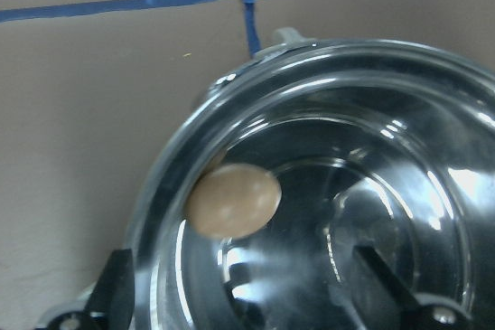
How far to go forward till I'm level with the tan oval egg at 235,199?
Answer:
2.5 inches.
